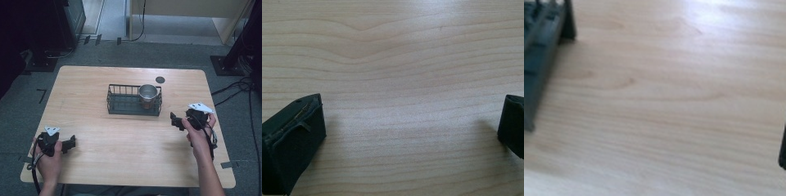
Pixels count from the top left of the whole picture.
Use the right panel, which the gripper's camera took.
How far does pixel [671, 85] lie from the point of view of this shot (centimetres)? 22.5 cm
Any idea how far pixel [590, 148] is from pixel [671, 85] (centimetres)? 7.6 cm
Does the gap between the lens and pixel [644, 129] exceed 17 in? no
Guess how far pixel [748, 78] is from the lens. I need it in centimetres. 23.3 cm
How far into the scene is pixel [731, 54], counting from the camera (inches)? 9.7 in
